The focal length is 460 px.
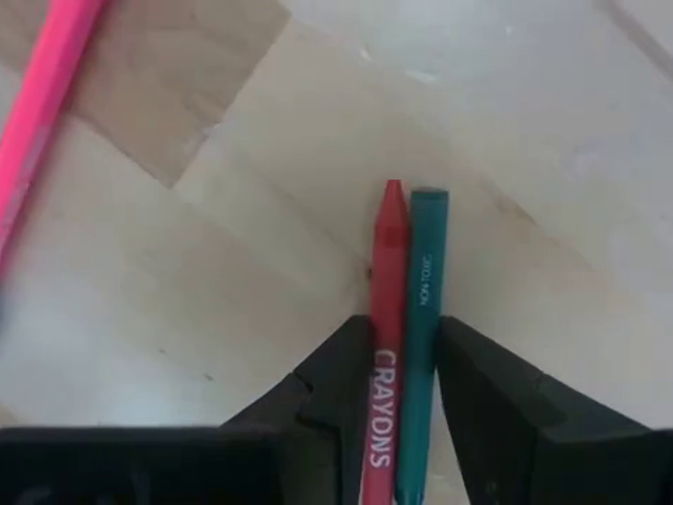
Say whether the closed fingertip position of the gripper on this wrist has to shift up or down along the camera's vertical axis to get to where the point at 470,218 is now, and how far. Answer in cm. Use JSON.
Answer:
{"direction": "up", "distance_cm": 2.7}

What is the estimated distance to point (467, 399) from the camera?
3.27 inches

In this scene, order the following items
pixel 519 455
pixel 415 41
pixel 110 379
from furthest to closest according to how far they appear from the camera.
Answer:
pixel 110 379
pixel 415 41
pixel 519 455

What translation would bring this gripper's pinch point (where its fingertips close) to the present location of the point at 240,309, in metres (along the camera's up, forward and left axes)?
(0.006, 0.002, 0.039)

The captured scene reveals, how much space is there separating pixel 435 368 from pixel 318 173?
2.03 inches

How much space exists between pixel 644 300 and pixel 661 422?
34 mm

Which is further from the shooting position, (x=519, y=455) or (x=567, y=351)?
(x=567, y=351)

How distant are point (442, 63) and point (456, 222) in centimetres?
3.4

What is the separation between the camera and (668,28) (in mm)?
91

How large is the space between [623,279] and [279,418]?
88mm

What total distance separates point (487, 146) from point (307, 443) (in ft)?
0.256

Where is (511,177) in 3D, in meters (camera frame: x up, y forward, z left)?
(0.017, 0.100, -0.039)

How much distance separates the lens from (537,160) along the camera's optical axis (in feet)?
0.323

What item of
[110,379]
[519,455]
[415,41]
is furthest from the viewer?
[110,379]

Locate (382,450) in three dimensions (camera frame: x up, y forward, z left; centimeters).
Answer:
(-4.6, 10.5, -1.1)

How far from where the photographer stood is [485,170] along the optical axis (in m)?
0.100

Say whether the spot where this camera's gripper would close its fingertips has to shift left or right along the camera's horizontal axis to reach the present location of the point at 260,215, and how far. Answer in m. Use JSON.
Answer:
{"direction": "left", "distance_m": 0.034}

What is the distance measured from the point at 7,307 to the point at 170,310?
39 millimetres

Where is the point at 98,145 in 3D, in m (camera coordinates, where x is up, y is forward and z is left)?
(0.024, 0.103, 0.052)

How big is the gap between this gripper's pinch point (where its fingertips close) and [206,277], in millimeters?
49

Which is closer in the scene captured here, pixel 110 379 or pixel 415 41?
pixel 415 41

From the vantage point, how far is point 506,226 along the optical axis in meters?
0.102

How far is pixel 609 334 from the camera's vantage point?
0.351 ft

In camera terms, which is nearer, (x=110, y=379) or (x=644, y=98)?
(x=644, y=98)

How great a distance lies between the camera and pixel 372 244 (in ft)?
0.343

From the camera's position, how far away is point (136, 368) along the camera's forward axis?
11.5 centimetres

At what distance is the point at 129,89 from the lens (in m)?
0.099
